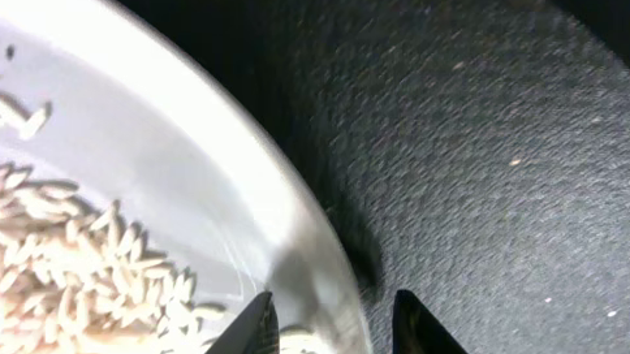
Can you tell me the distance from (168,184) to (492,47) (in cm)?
7.2

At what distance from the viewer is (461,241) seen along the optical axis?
99 millimetres

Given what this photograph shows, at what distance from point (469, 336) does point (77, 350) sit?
0.296ft

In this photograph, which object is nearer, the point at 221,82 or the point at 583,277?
the point at 221,82

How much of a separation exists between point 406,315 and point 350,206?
2.6 cm

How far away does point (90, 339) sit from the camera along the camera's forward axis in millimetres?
89

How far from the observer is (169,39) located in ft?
0.266

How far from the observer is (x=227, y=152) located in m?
0.085

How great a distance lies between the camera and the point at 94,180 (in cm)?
8.5

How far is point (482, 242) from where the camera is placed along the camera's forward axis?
100mm

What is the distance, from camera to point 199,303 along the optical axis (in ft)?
0.312

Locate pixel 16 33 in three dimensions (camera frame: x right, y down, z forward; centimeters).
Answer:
(-5.3, -2.6, 7.7)

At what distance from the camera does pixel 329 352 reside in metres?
0.097

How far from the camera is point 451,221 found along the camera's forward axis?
0.097 meters

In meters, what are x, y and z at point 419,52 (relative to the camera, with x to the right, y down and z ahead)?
(0.021, -0.025, 0.085)

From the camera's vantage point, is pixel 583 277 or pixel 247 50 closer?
pixel 247 50

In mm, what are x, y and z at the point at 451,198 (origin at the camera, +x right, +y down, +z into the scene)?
(31, 5, 95)

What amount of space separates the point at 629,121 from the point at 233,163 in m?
0.088

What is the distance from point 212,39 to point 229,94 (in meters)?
0.011

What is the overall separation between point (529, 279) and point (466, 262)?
0.018 meters
